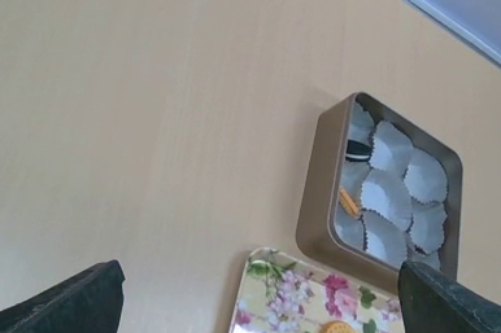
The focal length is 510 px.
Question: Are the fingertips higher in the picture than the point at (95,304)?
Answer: Yes.

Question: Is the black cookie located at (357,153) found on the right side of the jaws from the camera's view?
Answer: Yes

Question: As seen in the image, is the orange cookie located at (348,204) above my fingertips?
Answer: Yes.

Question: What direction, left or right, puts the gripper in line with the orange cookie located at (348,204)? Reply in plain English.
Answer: It's right for the orange cookie located at (348,204).

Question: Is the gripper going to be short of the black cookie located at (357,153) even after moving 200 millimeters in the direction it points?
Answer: Yes

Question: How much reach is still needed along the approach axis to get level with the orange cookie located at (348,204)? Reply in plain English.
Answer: Around 262 millimeters forward.

